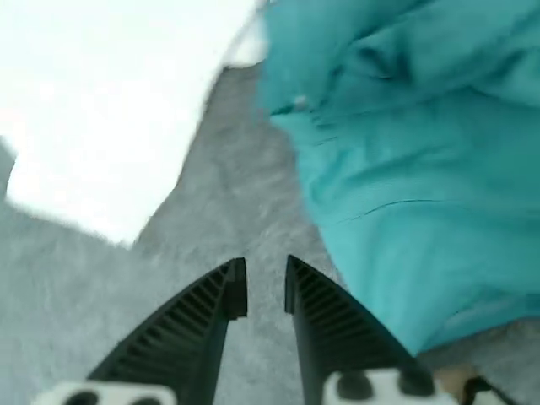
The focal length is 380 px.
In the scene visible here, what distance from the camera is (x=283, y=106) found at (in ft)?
0.698

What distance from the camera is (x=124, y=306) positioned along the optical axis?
0.257 metres

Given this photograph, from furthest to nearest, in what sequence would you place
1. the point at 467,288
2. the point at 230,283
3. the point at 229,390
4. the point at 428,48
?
the point at 229,390 > the point at 467,288 > the point at 428,48 > the point at 230,283

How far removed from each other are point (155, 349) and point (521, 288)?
220 mm

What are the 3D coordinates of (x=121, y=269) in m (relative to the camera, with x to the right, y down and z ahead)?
(-0.097, 0.044, 0.252)

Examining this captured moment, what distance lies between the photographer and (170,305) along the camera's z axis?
10.5cm

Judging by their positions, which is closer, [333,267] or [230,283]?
[230,283]

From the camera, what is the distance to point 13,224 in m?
0.254

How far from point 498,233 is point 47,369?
31.3 centimetres

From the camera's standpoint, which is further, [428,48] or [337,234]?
[337,234]

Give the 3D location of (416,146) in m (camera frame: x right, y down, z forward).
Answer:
(0.081, -0.031, 0.209)

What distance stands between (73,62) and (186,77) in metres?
0.063

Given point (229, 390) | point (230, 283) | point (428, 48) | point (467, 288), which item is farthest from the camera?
point (229, 390)

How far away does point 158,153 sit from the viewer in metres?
0.225

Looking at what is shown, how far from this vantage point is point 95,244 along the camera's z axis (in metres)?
0.250

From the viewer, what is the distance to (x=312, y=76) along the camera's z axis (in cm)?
19.8

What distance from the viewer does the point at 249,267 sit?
240 mm

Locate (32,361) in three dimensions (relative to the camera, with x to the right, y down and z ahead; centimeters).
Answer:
(-17.1, 11.5, 27.6)

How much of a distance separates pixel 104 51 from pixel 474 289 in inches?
9.70

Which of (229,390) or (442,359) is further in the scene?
(229,390)

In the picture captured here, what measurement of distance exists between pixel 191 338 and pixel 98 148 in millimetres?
167

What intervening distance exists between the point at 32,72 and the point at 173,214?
11.1 cm

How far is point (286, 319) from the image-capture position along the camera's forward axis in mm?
244
